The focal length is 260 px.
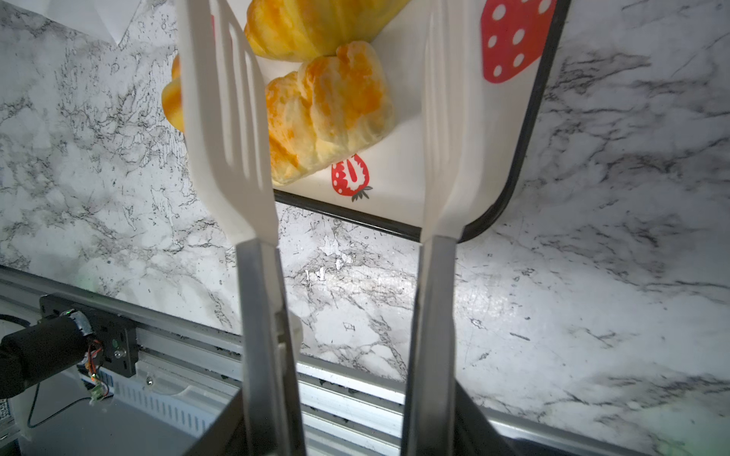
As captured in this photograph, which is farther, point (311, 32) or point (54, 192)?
point (54, 192)

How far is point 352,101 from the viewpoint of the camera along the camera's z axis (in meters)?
0.15

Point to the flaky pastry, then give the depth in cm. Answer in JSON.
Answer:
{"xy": [328, 110], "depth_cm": 14.4}

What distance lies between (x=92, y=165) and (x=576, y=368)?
1.665 feet

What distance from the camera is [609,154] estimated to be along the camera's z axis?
0.474ft

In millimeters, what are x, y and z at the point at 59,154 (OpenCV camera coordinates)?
(-384, -79, 332)

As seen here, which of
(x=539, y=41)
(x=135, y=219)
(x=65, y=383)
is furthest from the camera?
(x=65, y=383)

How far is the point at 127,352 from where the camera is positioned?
1.036ft

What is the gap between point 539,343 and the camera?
6.62 inches

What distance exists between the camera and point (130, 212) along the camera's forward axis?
0.972 feet

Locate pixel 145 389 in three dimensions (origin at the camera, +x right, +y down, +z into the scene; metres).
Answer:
(-0.263, 0.202, 0.322)

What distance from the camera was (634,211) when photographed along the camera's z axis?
14.4 centimetres

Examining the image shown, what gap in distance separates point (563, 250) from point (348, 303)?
15.2cm

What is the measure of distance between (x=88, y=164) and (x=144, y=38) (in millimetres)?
168

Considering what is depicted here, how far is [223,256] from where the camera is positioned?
255 millimetres

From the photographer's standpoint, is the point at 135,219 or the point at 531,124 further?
the point at 135,219

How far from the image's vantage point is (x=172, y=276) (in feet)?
0.94

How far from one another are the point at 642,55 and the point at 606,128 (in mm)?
36
